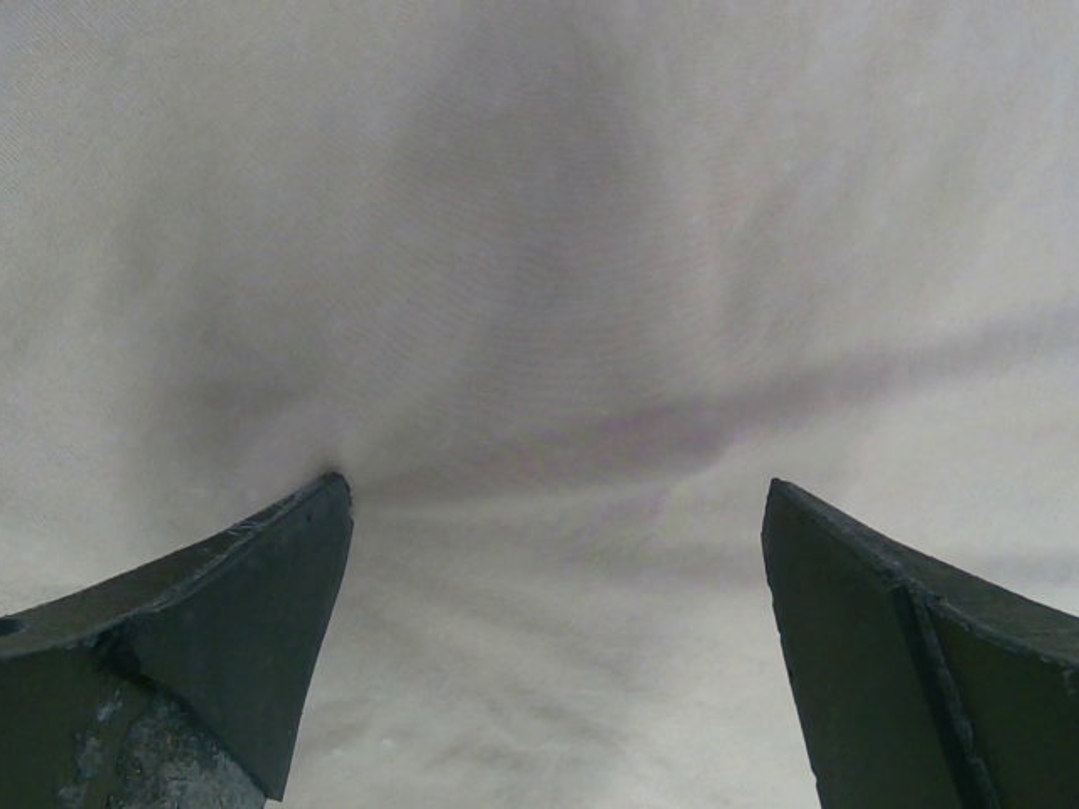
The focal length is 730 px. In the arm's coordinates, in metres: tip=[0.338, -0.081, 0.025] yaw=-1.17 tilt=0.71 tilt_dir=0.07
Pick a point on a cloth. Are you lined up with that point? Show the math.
Cloth: pixel (562, 262)
Going straight down, the gripper lands at: (531, 472)
Offset right in the picture ≈ 0.006 m
Offset up in the picture ≈ 0.047 m
Picture right, in the arm's axes = (cos(yaw), sin(yaw)) = (cos(-1.17), sin(-1.17)) = (0.390, -0.921)
Picture up, in the arm's axes = (-sin(yaw), cos(yaw)) = (0.921, 0.390)
Move = offset right × picture right + offset up × picture up = 0.006 × (0.390, -0.921) + 0.047 × (0.921, 0.390) = (0.046, 0.013) m
Goal = tip + move = (0.338, -0.081) + (0.046, 0.013) = (0.384, -0.068) m
Distance to move = √(0.046² + 0.013²) = 0.048 m
Lined up (within 0.02 m)? 0.048 ≥ 0.02, so no
